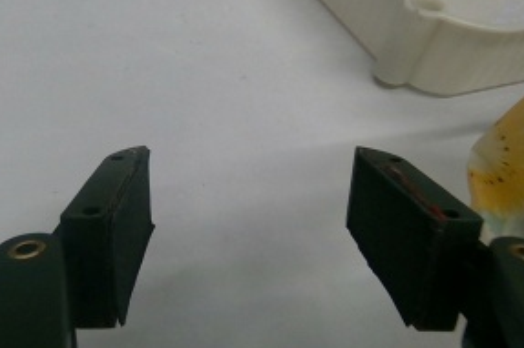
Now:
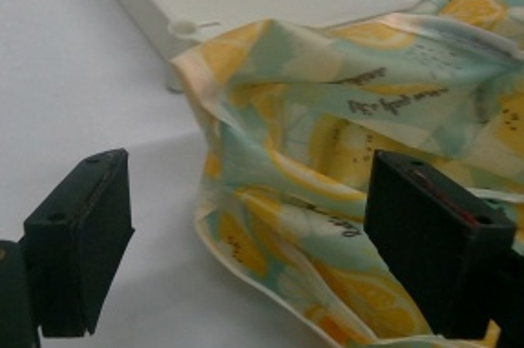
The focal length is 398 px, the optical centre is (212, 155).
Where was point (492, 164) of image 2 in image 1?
out of view
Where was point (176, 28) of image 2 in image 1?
[417, 3]
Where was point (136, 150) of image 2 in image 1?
[350, 153]
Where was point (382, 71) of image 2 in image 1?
out of view
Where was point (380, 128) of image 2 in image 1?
out of view
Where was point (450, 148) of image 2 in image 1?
out of view
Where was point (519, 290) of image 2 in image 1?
on the gripper
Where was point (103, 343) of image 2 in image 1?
out of view
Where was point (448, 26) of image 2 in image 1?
out of view
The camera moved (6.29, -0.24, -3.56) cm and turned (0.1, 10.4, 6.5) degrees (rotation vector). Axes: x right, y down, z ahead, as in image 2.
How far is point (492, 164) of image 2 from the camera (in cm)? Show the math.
In image 1: out of view, so can't triangulate
Estimated depth ≈ 14.0 cm
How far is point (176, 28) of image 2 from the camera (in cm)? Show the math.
In image 1: (417, 3)
Lens distortion: small
Without the rotation = (417, 3) rotated by (-0.1, -10.4, -6.5) degrees = (316, -3)
Disparity in x = 316 − 176 = 140 px
Pixels from centre = 316 − 212 = 104 px
Depth = (focal length × move right − pixels from centre × move ahead) / disparity = (398 × 6.29 − 104 × (-3.56)) / 140 = (2503.42 − (-370.24)) / 140 = 2873.66 / 140 = 20.5 cm
